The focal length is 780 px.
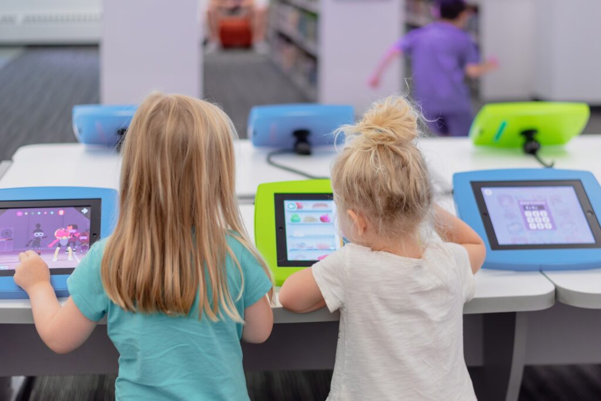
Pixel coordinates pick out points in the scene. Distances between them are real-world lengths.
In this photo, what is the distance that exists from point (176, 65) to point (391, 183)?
397 centimetres

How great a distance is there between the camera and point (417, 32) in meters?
4.14

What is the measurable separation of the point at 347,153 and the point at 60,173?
1.16m

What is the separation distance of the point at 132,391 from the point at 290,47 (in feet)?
23.8

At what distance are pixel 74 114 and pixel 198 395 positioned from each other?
4.35 ft

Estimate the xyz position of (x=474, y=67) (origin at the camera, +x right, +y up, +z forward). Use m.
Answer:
(0.88, 0.67, 3.94)

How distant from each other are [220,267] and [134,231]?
15 cm

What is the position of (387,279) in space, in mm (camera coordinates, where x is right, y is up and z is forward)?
(147, -135, 1320)

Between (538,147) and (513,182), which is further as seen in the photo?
(538,147)

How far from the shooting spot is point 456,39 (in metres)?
3.97

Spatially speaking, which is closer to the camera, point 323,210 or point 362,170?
point 362,170

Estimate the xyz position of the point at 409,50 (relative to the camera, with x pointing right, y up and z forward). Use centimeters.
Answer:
(58, 79, 412)

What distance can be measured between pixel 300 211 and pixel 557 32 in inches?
201

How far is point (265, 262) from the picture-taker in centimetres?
135

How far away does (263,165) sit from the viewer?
232cm

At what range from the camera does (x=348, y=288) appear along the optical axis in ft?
4.42

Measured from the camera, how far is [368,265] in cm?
133

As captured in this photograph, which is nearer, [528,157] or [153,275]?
[153,275]

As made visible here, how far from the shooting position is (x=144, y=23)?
4914 mm

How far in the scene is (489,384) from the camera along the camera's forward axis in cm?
194

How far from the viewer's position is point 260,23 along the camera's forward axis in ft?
35.5

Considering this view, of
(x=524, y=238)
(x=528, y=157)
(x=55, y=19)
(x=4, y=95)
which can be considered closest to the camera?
(x=524, y=238)

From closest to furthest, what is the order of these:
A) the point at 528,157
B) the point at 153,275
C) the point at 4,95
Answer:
the point at 153,275 → the point at 528,157 → the point at 4,95
